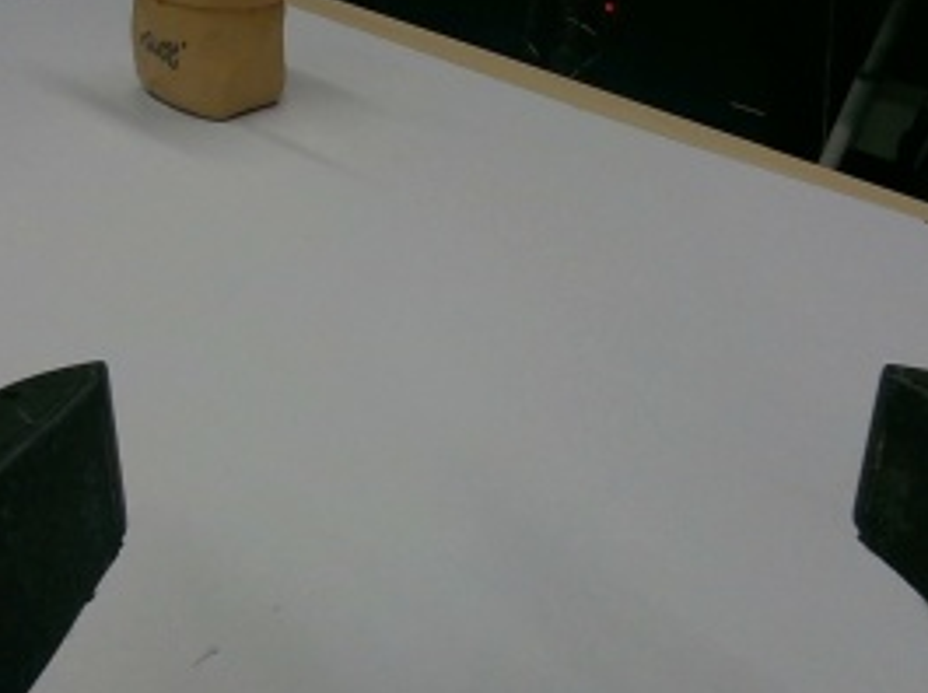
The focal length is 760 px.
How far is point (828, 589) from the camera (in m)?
0.203
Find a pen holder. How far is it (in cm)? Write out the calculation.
Pixel: (208, 1)
Edge pixels: (134, 26), (281, 26)
Apparent span = 281 - 134 = 147 px
True span: about 7.6 cm
Depth = focal length * true span / apparent span = 760 * 7.6 / 147 = 39.3 cm
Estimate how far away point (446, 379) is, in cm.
25.7
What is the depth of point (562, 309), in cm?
29.6
